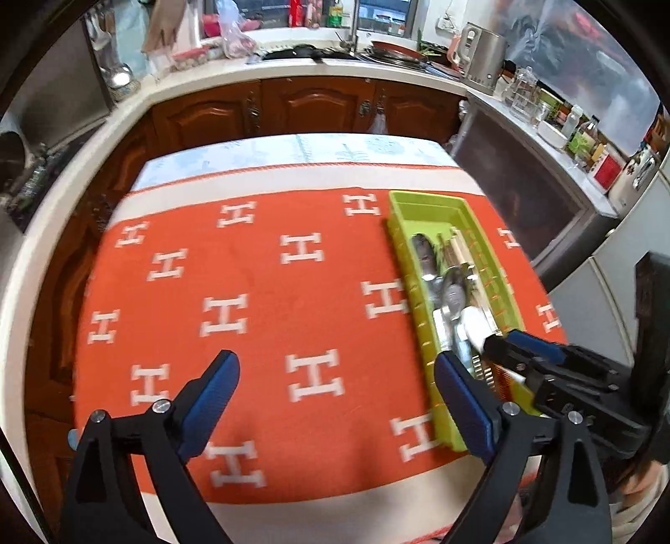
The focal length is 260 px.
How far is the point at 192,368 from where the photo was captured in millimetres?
221

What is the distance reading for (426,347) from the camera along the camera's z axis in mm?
236

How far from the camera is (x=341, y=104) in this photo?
0.70m

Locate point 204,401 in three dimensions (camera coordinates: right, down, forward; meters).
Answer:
(-0.048, 0.044, 0.080)

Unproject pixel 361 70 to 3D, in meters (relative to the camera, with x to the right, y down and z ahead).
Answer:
(0.086, -0.662, 0.593)

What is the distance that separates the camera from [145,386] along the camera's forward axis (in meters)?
0.20

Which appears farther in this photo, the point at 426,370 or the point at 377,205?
the point at 377,205

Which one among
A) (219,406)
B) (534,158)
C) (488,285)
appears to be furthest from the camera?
(534,158)

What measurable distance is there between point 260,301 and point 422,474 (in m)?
0.24

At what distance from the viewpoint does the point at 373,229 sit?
337mm

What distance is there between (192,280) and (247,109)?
0.65m

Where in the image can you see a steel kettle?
(483,55)

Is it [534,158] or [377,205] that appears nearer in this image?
[377,205]

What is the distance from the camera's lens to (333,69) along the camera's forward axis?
1.904 ft

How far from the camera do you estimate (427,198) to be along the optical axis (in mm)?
326

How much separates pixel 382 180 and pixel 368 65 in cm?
57.4

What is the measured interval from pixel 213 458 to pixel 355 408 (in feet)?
0.47

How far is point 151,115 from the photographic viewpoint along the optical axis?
51.9 cm
